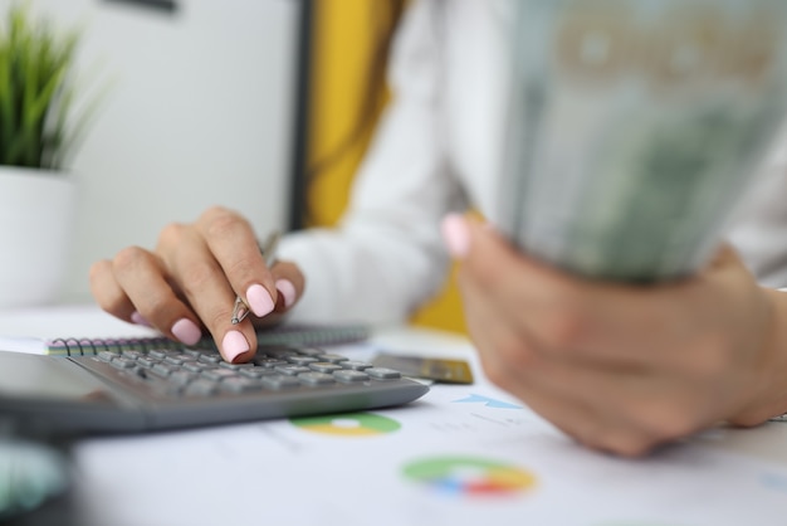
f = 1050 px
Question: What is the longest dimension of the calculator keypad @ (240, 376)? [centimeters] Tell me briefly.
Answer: Around 12.1 cm long.

